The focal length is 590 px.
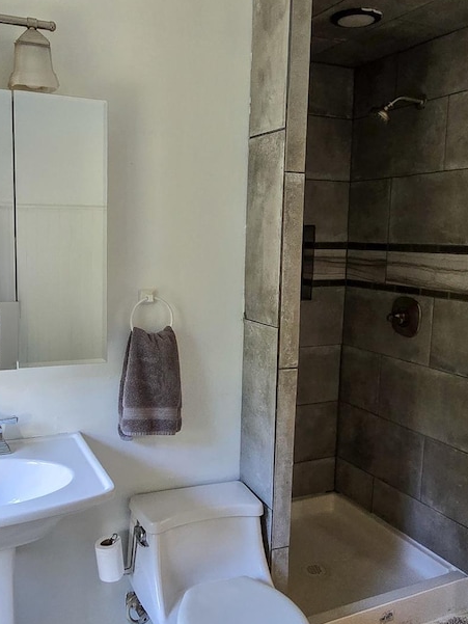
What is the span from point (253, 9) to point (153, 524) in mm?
1731

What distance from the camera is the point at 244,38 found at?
2.00 meters

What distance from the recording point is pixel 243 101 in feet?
6.67

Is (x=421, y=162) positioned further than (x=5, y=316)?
Yes

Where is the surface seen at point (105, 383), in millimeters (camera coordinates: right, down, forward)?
(-427, 238, 1920)

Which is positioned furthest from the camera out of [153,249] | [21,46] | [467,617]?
[467,617]

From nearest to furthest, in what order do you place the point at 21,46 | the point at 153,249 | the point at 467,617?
the point at 21,46
the point at 153,249
the point at 467,617

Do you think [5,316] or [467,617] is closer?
[5,316]

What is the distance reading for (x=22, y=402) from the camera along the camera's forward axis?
1.81m

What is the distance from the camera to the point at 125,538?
2000 millimetres

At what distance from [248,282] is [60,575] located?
1175 mm

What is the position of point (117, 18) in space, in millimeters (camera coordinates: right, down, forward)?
(-363, -915, 1809)

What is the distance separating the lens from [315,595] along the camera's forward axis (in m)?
2.50

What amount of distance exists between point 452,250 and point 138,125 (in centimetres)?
140

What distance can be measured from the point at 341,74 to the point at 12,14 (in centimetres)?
176

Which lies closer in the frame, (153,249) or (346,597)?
(153,249)

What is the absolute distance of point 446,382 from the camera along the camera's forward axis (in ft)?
8.33

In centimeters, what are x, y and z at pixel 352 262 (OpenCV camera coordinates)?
(61, -26, 307)

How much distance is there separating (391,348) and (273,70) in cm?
146

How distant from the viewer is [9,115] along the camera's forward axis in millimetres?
1643

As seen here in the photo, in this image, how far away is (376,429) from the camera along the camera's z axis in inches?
115

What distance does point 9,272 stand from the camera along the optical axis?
1687 mm

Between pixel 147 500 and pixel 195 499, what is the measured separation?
6.4 inches
